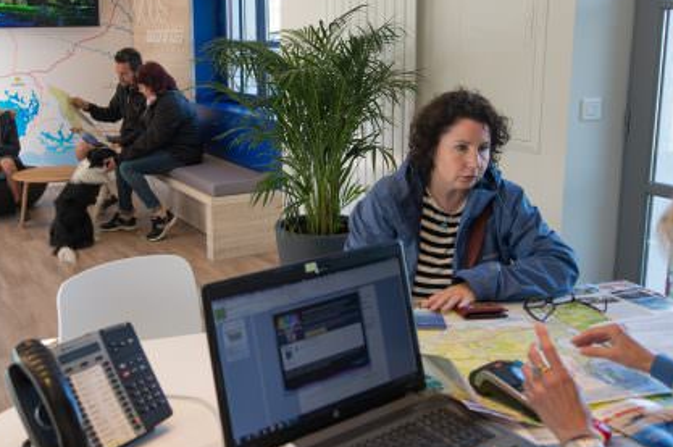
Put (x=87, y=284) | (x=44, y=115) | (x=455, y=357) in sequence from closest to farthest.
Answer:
(x=455, y=357) → (x=87, y=284) → (x=44, y=115)

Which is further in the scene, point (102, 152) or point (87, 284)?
point (102, 152)

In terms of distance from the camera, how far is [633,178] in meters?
3.45

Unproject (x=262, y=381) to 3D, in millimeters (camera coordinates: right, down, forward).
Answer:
(-126, 262, 1257)

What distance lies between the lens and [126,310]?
208 cm

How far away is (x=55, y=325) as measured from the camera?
3.81 meters

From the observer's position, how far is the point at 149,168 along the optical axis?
541 centimetres

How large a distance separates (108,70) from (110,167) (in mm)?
2234

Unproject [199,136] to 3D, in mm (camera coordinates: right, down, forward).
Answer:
(-1063, -674, 5682)

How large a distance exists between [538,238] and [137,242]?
3.69 m

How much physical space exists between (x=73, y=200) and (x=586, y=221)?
3321 mm

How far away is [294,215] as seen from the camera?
4025 millimetres

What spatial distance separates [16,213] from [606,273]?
458 cm

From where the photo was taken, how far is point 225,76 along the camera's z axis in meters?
6.18

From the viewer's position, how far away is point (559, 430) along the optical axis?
1310mm

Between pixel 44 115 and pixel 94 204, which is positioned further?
pixel 44 115

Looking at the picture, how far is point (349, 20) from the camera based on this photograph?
4337mm

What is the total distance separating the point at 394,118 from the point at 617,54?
123 centimetres

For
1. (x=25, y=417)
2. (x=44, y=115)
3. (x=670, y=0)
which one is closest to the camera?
(x=25, y=417)

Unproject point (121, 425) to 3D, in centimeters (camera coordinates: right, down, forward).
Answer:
(-39, 36, 133)

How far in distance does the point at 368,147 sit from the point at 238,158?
225cm

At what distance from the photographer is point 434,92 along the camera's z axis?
391 centimetres

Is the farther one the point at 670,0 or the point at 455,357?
the point at 670,0
